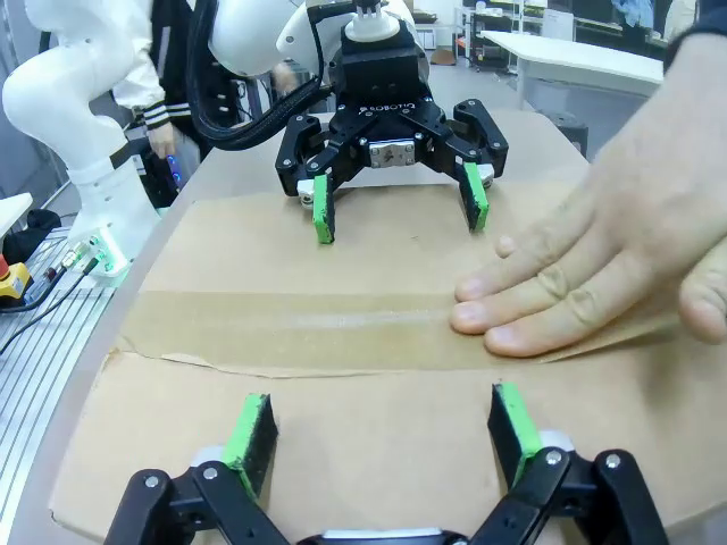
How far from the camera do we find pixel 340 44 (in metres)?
0.290

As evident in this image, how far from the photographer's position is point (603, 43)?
4435 millimetres

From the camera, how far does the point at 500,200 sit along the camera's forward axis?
281 mm

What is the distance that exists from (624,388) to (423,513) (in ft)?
0.322

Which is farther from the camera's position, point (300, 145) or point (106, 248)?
point (106, 248)

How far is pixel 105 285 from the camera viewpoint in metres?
0.600

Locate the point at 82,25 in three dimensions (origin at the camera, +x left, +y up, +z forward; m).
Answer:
(0.409, 0.365, 0.403)

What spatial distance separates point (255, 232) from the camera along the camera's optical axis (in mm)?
264

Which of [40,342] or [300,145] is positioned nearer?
[300,145]

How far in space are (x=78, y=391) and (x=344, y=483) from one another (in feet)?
0.945

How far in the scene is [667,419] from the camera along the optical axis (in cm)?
13.1

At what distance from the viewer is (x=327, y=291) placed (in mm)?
202

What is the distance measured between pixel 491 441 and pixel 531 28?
203.07 inches

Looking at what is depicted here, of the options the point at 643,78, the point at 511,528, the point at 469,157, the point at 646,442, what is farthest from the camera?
the point at 643,78

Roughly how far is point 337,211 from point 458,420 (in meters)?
0.181

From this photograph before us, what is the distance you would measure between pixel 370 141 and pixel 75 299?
608mm

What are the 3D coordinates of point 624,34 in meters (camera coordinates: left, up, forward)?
(-3.634, 3.512, 4.316)

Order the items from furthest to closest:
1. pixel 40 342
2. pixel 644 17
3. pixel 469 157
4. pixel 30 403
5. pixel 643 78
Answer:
pixel 644 17, pixel 643 78, pixel 40 342, pixel 30 403, pixel 469 157

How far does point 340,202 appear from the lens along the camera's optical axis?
292 mm

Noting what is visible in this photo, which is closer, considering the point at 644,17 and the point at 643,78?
the point at 643,78

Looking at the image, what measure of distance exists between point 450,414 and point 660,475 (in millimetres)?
87

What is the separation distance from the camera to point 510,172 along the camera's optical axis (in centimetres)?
50.5

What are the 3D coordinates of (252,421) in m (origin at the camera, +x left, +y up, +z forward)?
(0.036, -0.043, 0.118)
